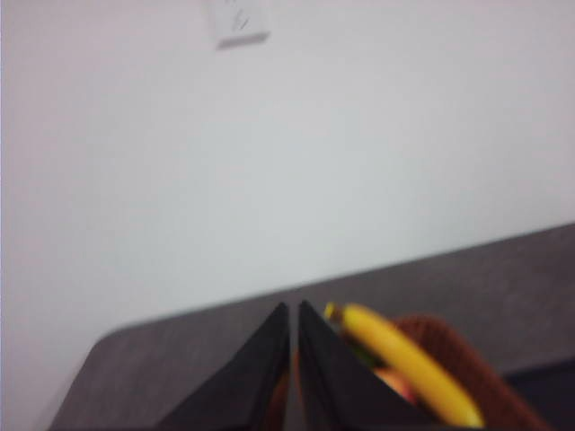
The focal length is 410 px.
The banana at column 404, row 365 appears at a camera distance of forty-five centimetres.
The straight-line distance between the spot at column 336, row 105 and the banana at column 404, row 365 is forty-six centimetres.
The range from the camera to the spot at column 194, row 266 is seventy-five centimetres.
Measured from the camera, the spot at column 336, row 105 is seventy-three centimetres away.
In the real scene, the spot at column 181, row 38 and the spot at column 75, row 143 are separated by twenty-four centimetres, point to point.
